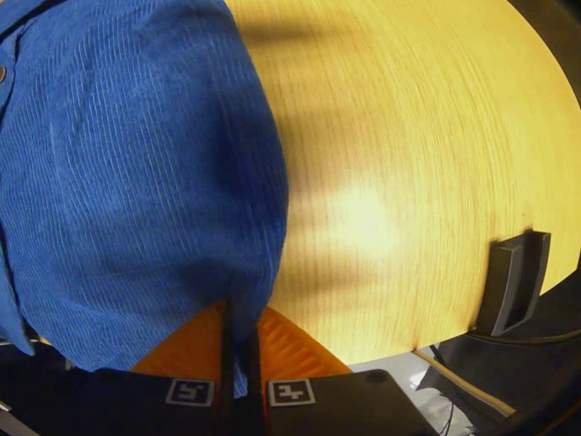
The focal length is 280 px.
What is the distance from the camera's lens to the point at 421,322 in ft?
0.458

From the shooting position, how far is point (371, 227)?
13.2cm

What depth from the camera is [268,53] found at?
121 mm

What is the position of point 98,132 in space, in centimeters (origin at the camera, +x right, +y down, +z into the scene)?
(-10.0, -5.2, 11.0)

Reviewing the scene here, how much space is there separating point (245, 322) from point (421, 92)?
0.545 ft

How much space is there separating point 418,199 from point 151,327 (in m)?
0.161

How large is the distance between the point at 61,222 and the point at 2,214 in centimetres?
6.3

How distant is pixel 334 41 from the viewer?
0.121m

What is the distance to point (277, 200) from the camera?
123 mm

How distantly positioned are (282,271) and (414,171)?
89mm

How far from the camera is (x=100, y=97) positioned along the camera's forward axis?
0.354ft

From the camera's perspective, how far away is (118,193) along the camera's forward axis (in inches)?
4.54

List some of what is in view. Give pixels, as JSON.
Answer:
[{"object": "dark bracket", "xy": [513, 283]}]

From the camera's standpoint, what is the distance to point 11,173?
0.333ft

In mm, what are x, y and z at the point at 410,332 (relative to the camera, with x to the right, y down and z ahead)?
(77, 78, 140)
